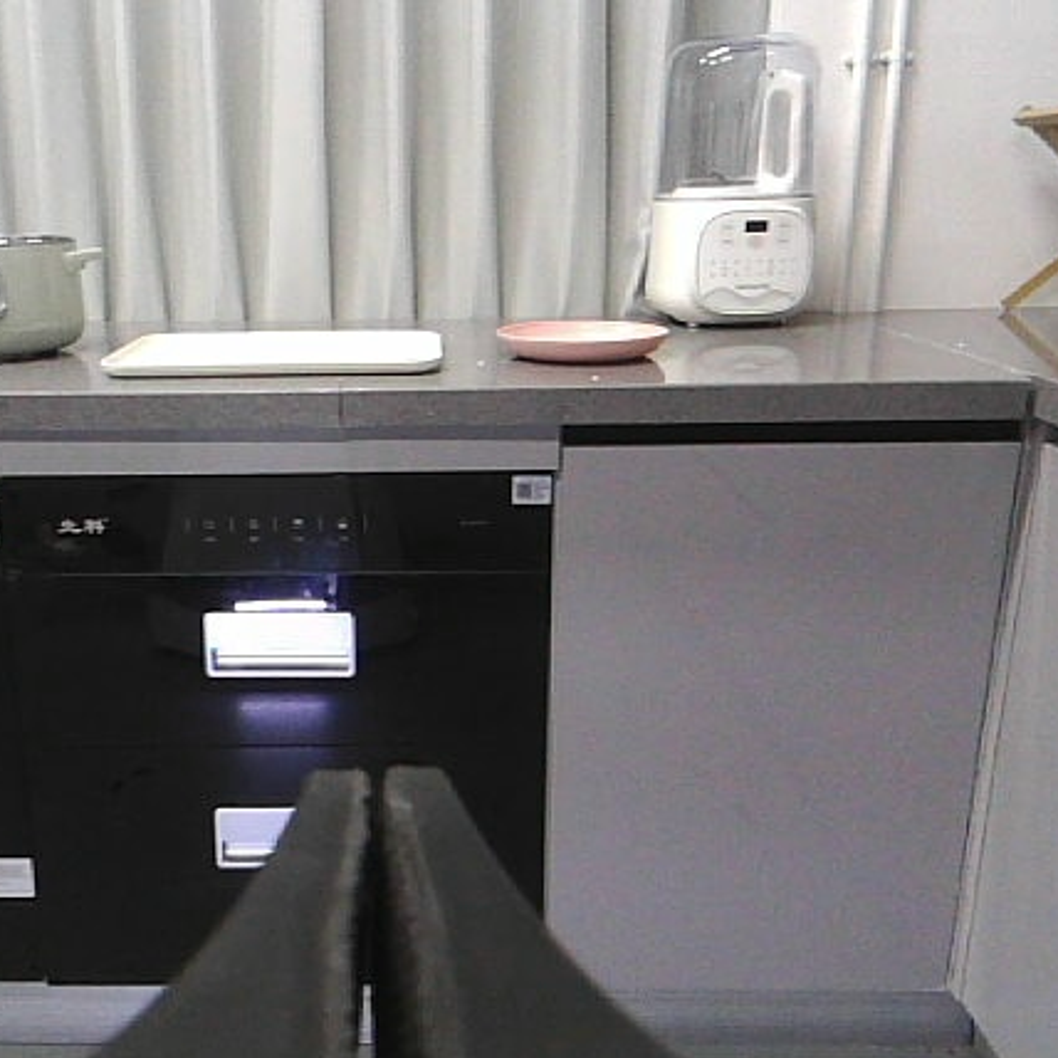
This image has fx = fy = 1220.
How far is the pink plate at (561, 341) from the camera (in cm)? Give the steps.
True size: about 16.7 cm
Edge pixels: (505, 341), (658, 341)
Size in the image = 658 - 505 = 153 px
Depth = focal length * true size / size in the image = 1220 * 16.7 / 153 = 133.2 cm
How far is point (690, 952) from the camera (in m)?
1.42
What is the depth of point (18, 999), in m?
1.48
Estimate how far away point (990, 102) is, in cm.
169.8
